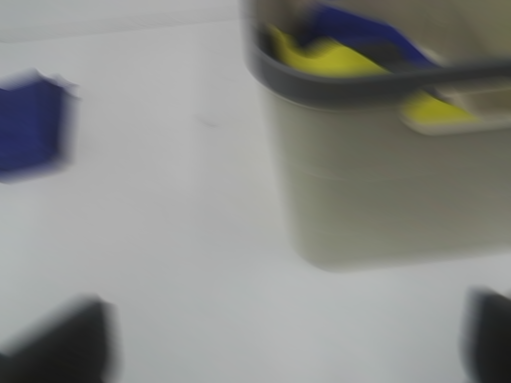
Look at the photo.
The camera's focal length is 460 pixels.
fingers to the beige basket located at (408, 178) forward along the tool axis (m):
0.196
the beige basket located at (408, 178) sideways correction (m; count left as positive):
-0.085
